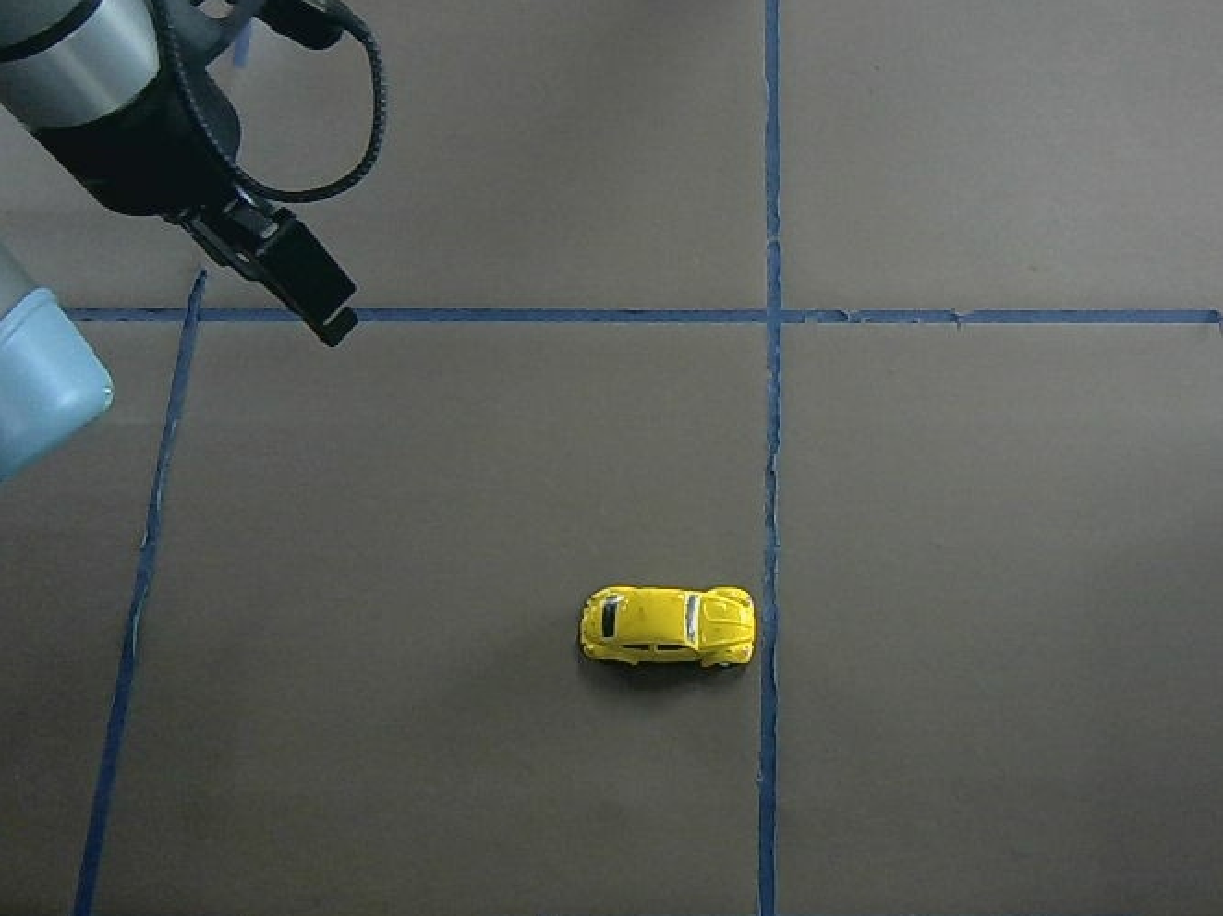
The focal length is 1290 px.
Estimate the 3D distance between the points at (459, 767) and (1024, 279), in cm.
49.6
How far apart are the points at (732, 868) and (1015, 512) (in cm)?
28.9
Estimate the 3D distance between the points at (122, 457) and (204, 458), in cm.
5.4
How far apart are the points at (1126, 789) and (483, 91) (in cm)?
67.1
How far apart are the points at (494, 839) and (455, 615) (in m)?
0.142
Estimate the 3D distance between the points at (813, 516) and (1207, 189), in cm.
38.1
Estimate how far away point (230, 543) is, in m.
0.833
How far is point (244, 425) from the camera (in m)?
0.862
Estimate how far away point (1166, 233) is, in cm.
92.6
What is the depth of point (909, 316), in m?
0.897
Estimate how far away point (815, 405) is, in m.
0.873
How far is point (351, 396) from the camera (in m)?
0.873
